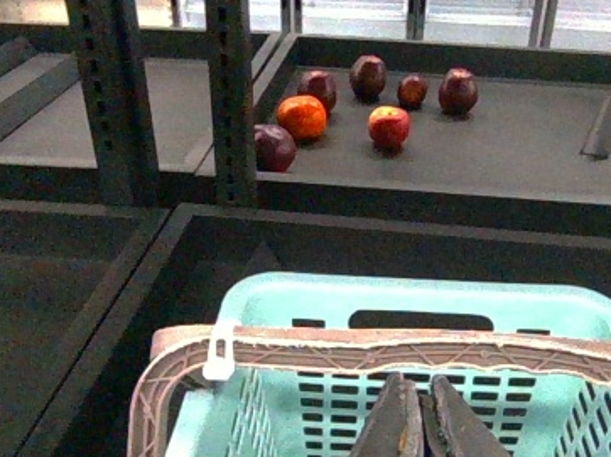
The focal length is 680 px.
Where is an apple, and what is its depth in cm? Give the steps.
Location: (390, 123)
Opposite edges: (389, 107), (389, 152)
Apparent size = 152 - 107 = 45 px
True size ~ 8.0 cm
Depth = focal length * true size / apparent size = 680 * 8.0 / 45 = 120.9 cm
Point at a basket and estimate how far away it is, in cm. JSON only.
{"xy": [259, 449], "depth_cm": 47.6}
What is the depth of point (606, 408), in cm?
44.4
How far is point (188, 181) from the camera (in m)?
0.91
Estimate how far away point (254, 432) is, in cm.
46.5
